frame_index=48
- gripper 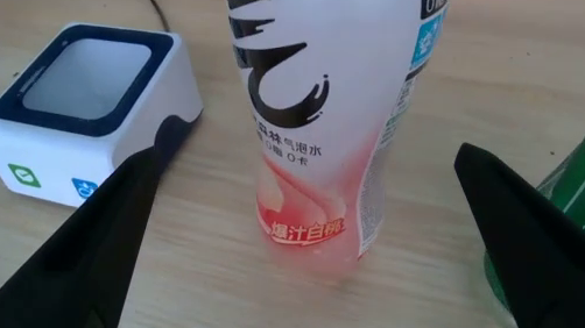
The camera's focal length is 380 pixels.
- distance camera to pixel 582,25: 14.3 in
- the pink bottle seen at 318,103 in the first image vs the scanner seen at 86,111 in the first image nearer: the pink bottle
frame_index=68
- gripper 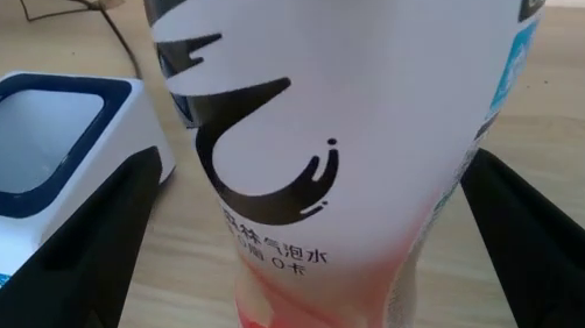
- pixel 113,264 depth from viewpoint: 3.4 in
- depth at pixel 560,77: 11.9 in
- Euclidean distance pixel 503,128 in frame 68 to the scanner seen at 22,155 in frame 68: 11.1 in
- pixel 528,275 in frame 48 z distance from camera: 3.5 in
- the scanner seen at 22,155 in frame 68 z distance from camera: 6.9 in
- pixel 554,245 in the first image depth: 3.4 in
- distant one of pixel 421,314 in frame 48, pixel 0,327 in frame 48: pixel 421,314 in frame 48
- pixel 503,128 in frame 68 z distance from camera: 10.4 in
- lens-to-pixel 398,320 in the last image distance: 4.6 in
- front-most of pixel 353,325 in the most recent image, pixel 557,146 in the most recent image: pixel 353,325 in the most recent image
